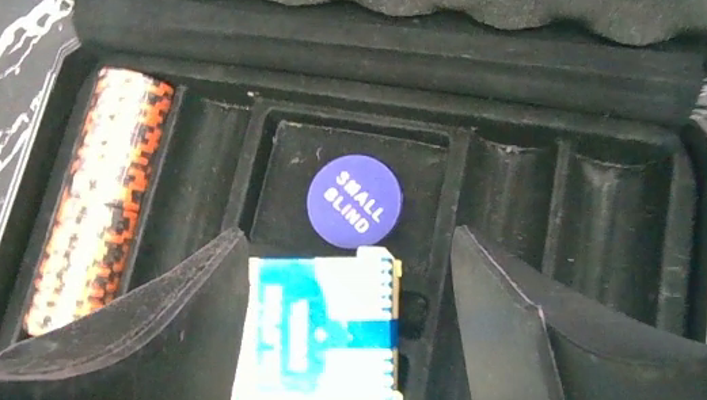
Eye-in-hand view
Relative to the camera, is the spot at x=95, y=384 nearer than the spot at x=547, y=82? Return a boolean.
=> true
distance from camera to the spot at x=417, y=149 in inches? Roughly is fine.
=> 11
In this image, which is closer: the spot at x=7, y=75 or the spot at x=668, y=233?
=> spot at x=668, y=233
I'd like the distance from the camera to the spot at x=529, y=393. (Unit: inches) Roughly is fine.
=> 3
Compute the depth of the spot at x=438, y=206 in camera coordinates. (Unit: inches) Roughly is fine.
=> 11
